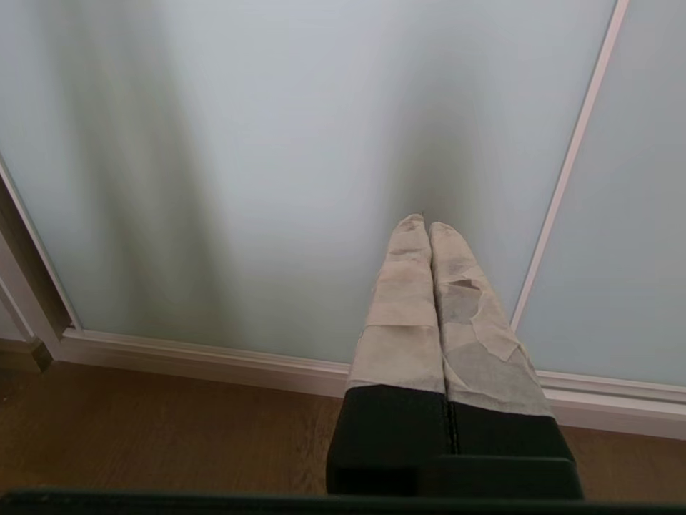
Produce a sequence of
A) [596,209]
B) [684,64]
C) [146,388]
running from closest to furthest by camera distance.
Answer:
[684,64], [596,209], [146,388]

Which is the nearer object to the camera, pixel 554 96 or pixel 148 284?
pixel 554 96

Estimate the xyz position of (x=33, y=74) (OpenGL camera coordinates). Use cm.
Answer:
(-41.1, 24.5, -64.9)

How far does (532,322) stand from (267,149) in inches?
20.31

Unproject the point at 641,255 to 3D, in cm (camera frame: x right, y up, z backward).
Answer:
(44.8, 0.3, -65.1)

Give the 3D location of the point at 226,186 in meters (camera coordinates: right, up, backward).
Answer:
(-0.171, 0.105, -0.704)

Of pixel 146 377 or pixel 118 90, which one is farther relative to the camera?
pixel 146 377

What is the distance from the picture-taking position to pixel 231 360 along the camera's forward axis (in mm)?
951

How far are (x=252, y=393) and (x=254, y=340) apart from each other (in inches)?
4.81

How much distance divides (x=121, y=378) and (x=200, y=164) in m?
0.554

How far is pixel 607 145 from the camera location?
559 millimetres

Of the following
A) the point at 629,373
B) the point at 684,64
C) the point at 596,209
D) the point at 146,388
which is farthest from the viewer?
the point at 146,388

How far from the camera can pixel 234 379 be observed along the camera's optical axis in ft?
3.212

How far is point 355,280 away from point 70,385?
65.0cm

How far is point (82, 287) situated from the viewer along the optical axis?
903 mm

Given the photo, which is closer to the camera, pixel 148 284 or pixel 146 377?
pixel 148 284

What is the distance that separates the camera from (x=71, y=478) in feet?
2.662

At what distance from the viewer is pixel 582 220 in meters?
0.631

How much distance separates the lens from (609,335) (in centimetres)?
76.0

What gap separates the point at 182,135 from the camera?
2.180ft

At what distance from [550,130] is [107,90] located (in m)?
0.585

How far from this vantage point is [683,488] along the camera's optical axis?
2.618ft

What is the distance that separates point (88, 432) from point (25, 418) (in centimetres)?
13.3
